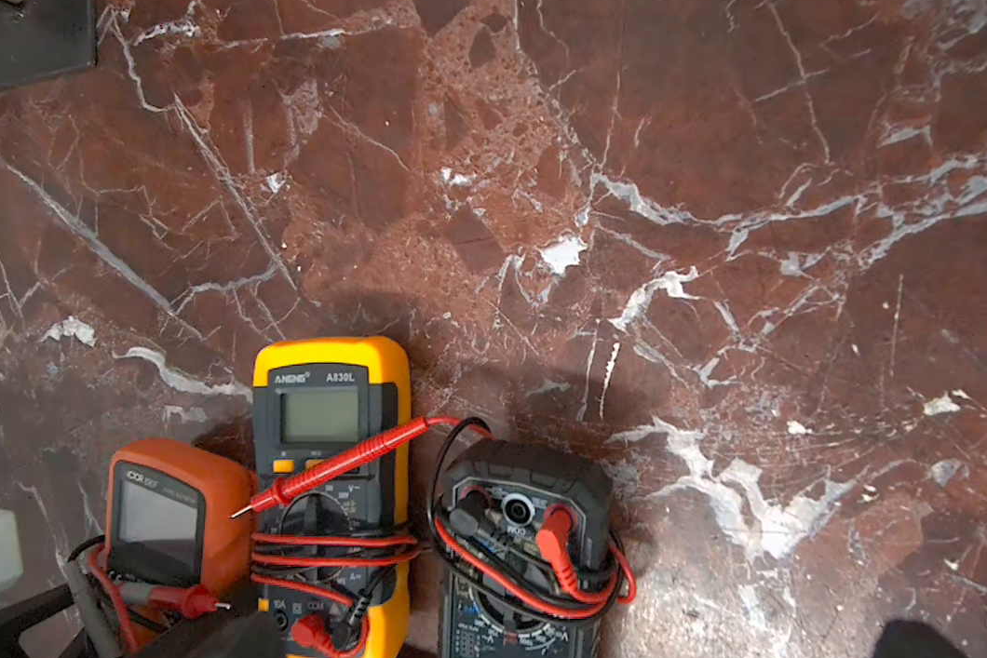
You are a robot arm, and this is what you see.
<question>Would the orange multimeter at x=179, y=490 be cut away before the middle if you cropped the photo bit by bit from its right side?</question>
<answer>No</answer>
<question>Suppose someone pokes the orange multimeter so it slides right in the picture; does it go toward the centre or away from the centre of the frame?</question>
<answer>Toward the centre</answer>
